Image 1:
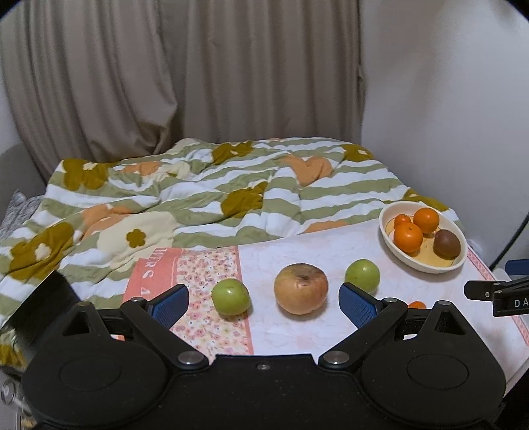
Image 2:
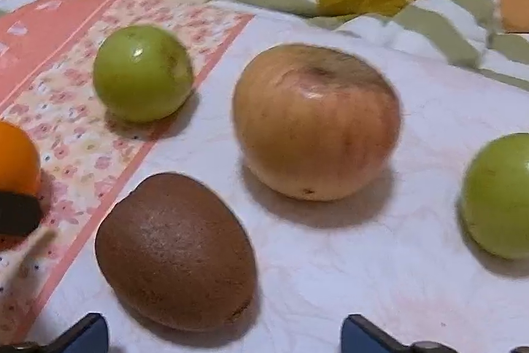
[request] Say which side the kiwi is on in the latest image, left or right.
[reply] Left.
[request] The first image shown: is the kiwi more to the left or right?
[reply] Right.
